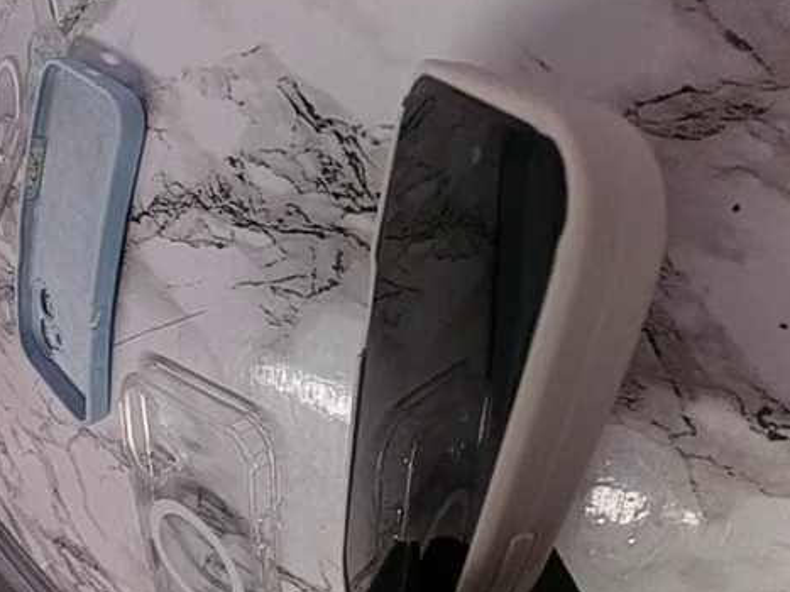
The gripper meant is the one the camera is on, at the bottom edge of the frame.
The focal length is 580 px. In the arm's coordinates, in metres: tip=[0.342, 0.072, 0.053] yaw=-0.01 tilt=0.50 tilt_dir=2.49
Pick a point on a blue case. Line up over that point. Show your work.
Blue case: at (85, 144)
Going straight down, the gripper lands at: (545, 456)
Gap right in the picture ≈ -0.182 m
Gap up in the picture ≈ 0.085 m
Picture right, in the arm's axes = (cos(yaw), sin(yaw)) = (cos(-0.01), sin(-0.01)) = (1.000, -0.010)
Picture up, in the arm's axes = (-sin(yaw), cos(yaw)) = (0.010, 1.000)
Move = gap right × picture right + gap up × picture up = -0.182 × (1.000, -0.010) + 0.085 × (0.010, 1.000) = (-0.181, 0.087) m
Target = tip + move = (0.342, 0.072) + (-0.181, 0.087) = (0.161, 0.159) m
Length of the move = √((-0.181)² + 0.087²) = 0.201 m
Lined up before moving (within 0.02 m)? 0.201 ≥ 0.02, so no
